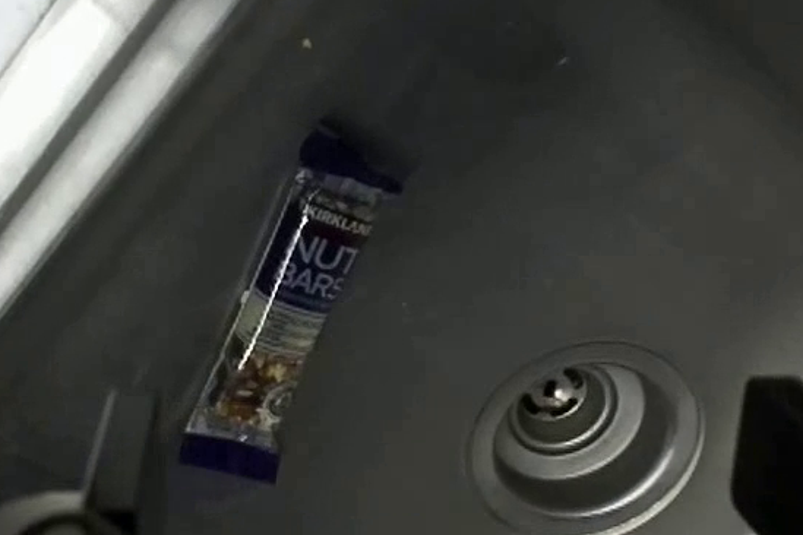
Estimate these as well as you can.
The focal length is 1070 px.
Question: The drain seen at (585,429): how wide? A rough figure will do.
Answer: 11 cm

